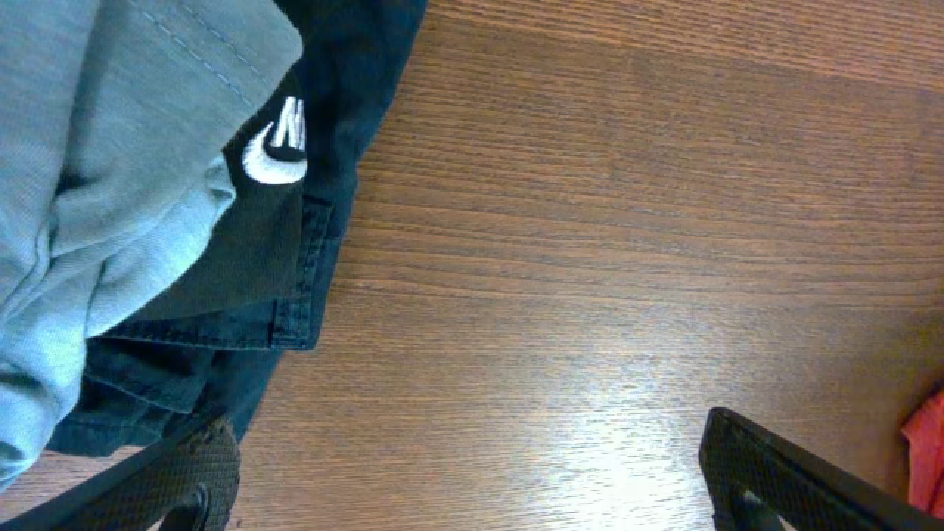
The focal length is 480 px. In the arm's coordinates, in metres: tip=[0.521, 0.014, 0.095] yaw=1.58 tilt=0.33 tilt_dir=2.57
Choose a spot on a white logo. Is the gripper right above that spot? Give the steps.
White logo: at (270, 170)
Where the gripper would land: (422, 303)
Offset right in the image ~ -0.046 m
Offset up in the image ~ 0.052 m
Image right, in the arm's axes = (cos(yaw), sin(yaw)) = (cos(1.58), sin(1.58)) = (-0.009, 1.000)
Image up, in the arm's axes = (-sin(yaw), cos(yaw)) = (-1.000, -0.009)
Move = offset right * image right + offset up * image up = -0.046 * (-0.009, 1.000) + 0.052 * (-1.000, -0.009) = (-0.052, -0.046) m
New position = tip + move = (0.521, 0.014) + (-0.052, -0.046) = (0.469, -0.032) m
Distance to move = sqrt((-0.052)**2 + (-0.046)**2) = 0.069 m
Lined up (within 0.02 m)? 0.069 >= 0.02, so no
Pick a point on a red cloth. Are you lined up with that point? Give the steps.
Red cloth: at (922, 429)
Where the gripper would land: (422, 303)
Offset right in the image ~ 0.271 m
Offset up in the image ~ -0.082 m
Image right, in the arm's axes = (cos(yaw), sin(yaw)) = (cos(1.58), sin(1.58)) = (-0.009, 1.000)
Image up, in the arm's axes = (-sin(yaw), cos(yaw)) = (-1.000, -0.009)
Move = offset right * image right + offset up * image up = 0.271 * (-0.009, 1.000) + (-0.082) * (-1.000, -0.009) = (0.080, 0.272) m
New position = tip + move = (0.521, 0.014) + (0.080, 0.272) = (0.601, 0.286) m
Distance to move = sqrt(0.080**2 + 0.272**2) = 0.284 m
Lined up (within 0.02 m)? 0.284 >= 0.02, so no
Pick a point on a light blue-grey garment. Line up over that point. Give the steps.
Light blue-grey garment: at (139, 78)
Where the gripper would land: (422, 303)
Offset right in the image ~ -0.059 m
Offset up in the image ~ 0.069 m
Image right, in the arm's axes = (cos(yaw), sin(yaw)) = (cos(1.58), sin(1.58)) = (-0.009, 1.000)
Image up, in the arm's axes = (-sin(yaw), cos(yaw)) = (-1.000, -0.009)
Move = offset right * image right + offset up * image up = -0.059 * (-0.009, 1.000) + 0.069 * (-1.000, -0.009) = (-0.068, -0.060) m
New position = tip + move = (0.521, 0.014) + (-0.068, -0.060) = (0.453, -0.046) m
Distance to move = sqrt((-0.068)**2 + (-0.060)**2) = 0.091 m
Already lined up (within 0.02 m)? 0.091 >= 0.02, so no
